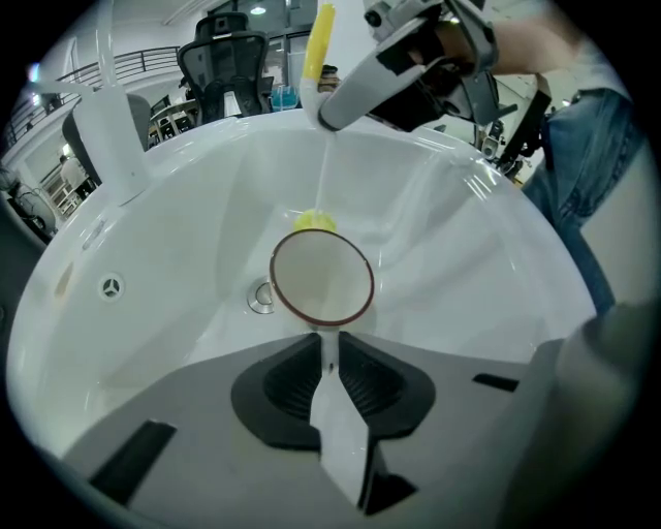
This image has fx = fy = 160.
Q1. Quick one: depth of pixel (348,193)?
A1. Approximately 243 millimeters.

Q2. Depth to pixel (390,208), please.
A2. Approximately 239 millimeters.

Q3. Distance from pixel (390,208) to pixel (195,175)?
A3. Approximately 280 millimeters.

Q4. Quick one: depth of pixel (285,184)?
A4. Approximately 252 millimeters.

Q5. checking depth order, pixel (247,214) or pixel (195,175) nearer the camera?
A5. Pixel (195,175).

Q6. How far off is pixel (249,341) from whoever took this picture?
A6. Approximately 169 millimeters.

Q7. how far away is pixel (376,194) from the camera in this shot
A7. Approximately 234 millimeters.

